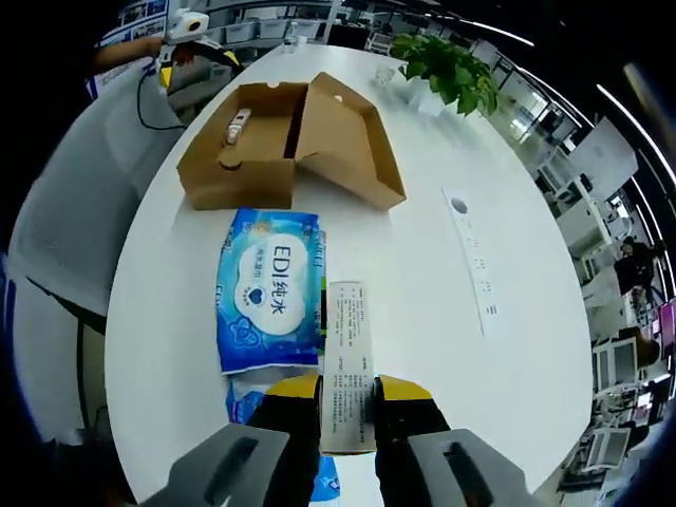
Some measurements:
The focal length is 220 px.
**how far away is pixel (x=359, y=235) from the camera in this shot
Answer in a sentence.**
The estimated depth of pixel (x=359, y=235) from the camera is 0.310 m.

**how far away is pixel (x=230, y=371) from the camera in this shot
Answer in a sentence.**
The estimated depth of pixel (x=230, y=371) from the camera is 0.176 m.

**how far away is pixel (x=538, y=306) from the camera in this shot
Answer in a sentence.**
The estimated depth of pixel (x=538, y=306) from the camera is 0.351 m.

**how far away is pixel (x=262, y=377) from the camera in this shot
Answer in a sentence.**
The estimated depth of pixel (x=262, y=377) from the camera is 0.178 m.

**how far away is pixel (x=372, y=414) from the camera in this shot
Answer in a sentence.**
The estimated depth of pixel (x=372, y=414) from the camera is 0.095 m.

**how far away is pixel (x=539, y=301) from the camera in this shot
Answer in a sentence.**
The estimated depth of pixel (x=539, y=301) from the camera is 0.358 m.

